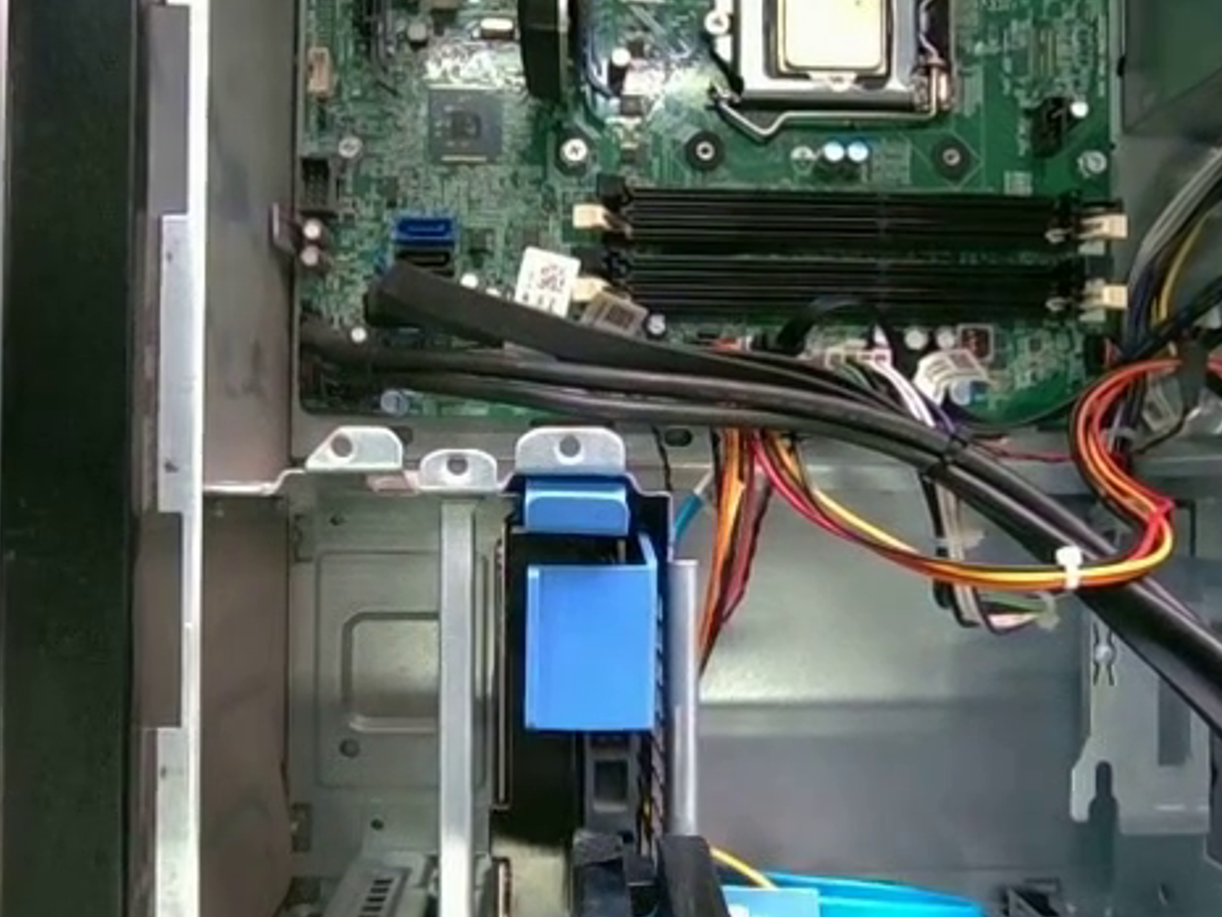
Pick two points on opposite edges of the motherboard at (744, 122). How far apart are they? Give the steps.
Physical size ≈ 24.4 cm
Edge pixels: (298, 122), (1107, 122)
Size in the image = 1107 - 298 = 809 px
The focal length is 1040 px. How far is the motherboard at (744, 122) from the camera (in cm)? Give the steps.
Distance from the camera = focal length * physical size / size in the image = 1040 * 24.4 / 809 = 31.4 cm
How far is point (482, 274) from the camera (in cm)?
30.5
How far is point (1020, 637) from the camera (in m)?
0.33
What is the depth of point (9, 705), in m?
0.14
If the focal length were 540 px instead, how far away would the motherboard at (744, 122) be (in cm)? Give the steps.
Distance from the camera = focal length * physical size / size in the image = 540 * 24.4 / 809 = 16.3 cm
